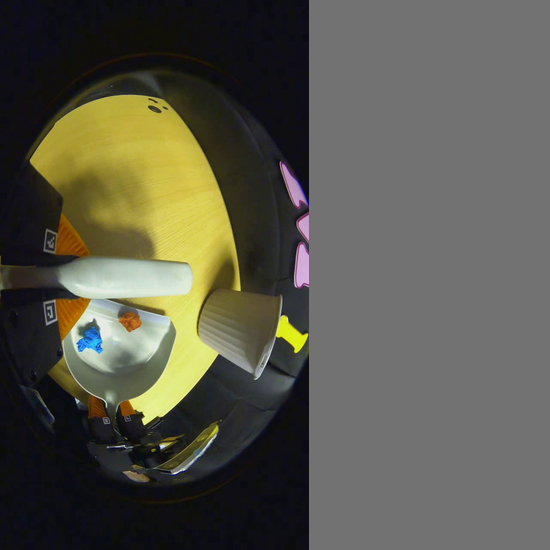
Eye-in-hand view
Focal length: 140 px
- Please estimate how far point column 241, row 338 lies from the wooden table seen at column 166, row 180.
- approx. 367 millimeters
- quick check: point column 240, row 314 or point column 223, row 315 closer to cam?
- point column 240, row 314
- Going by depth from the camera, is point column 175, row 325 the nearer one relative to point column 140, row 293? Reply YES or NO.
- NO
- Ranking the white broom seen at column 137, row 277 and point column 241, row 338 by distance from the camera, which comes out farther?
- point column 241, row 338
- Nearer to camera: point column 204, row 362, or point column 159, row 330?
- point column 159, row 330
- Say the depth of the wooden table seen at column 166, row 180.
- approx. 236 millimeters
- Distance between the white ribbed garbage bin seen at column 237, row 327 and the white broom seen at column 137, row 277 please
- approx. 260 millimeters
